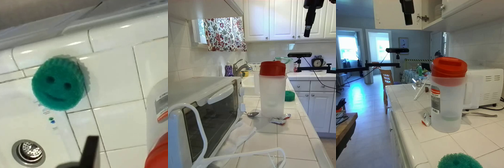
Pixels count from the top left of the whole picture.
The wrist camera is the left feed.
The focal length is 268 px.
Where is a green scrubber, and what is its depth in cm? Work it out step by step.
Position in the image: (58, 83)
Opposite edges: (47, 60), (71, 108)
Size in pixels = sqrt((71 - 47)**2 + (108 - 60)**2) = 54 px
Physical size ~ 9.9 cm
Depth = focal length * physical size / size in pixels = 268 * 9.9 / 54 = 49.1 cm
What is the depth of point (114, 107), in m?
0.56
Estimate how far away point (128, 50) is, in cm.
49.9
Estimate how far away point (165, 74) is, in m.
0.52
